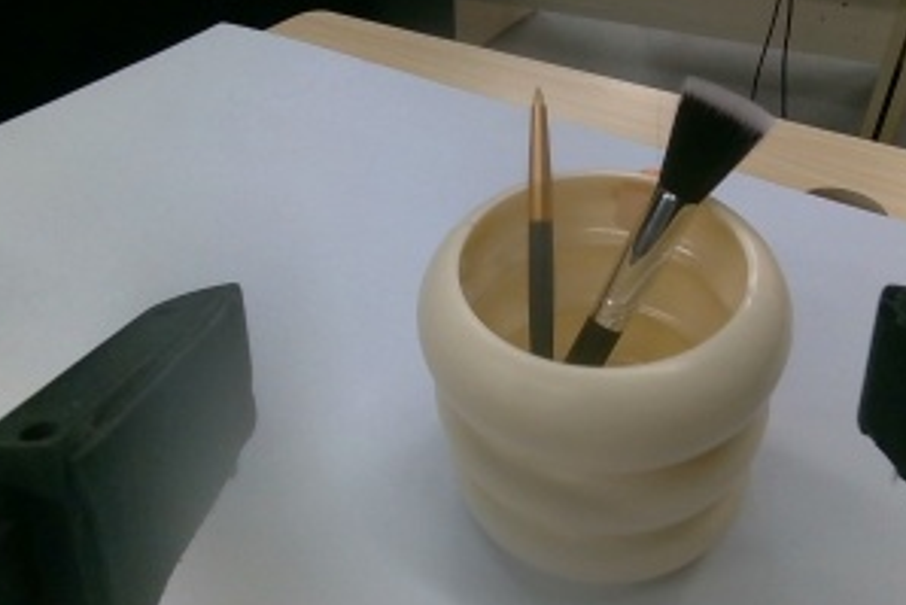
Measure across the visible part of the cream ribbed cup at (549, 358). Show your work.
Real size ~ 9.8 cm
Endpoints: (421, 317), (763, 428)
Size in the image = sqrt((763 - 421)**2 + (428 - 317)**2) = 360 px
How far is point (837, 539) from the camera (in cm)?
21.6
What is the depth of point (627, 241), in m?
0.206
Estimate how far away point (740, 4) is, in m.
1.374
